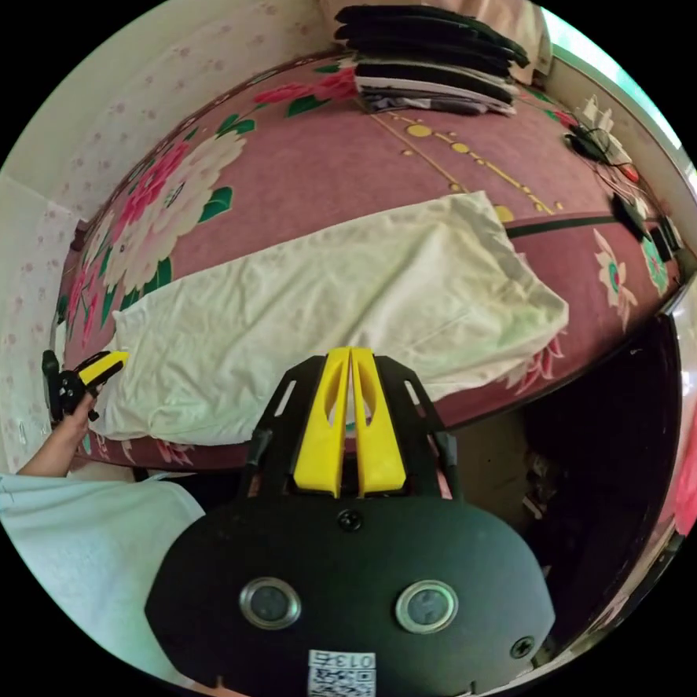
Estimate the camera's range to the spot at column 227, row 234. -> 43.0 cm.
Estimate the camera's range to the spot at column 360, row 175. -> 38.8 cm.
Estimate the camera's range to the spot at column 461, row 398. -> 30.5 cm.
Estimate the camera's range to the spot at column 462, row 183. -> 34.2 cm.
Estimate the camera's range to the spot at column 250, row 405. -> 33.9 cm.
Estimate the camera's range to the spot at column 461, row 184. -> 34.2 cm.
